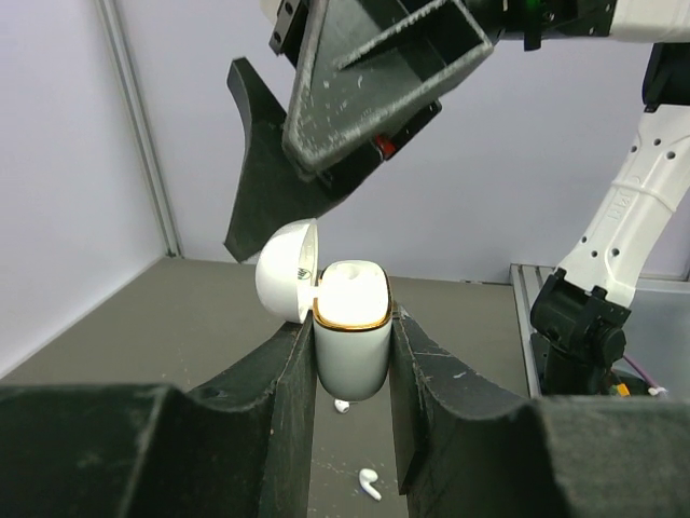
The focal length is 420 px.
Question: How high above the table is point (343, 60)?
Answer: 39.1 centimeters

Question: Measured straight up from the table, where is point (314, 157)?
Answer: 36.7 centimeters

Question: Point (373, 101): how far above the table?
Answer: 37.9 centimeters

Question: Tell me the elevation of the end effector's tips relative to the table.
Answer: 31.1 centimeters

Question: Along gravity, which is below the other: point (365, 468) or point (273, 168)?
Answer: point (365, 468)

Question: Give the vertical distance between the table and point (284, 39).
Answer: 39.8 centimeters

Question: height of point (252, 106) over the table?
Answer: 36.6 centimeters

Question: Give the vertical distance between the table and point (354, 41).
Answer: 39.6 centimeters

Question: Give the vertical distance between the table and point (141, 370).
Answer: 0.0 centimeters

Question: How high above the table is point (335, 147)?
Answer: 36.9 centimeters

